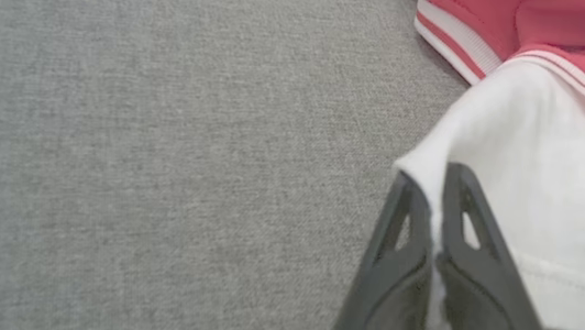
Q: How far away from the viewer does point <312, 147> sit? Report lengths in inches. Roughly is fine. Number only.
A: 7
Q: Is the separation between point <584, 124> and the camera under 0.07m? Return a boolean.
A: False
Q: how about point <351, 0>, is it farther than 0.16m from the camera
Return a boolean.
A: True
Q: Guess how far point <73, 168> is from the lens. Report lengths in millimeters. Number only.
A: 156
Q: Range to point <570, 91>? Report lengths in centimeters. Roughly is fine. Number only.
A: 15
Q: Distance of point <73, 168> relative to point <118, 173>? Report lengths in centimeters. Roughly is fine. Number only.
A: 1
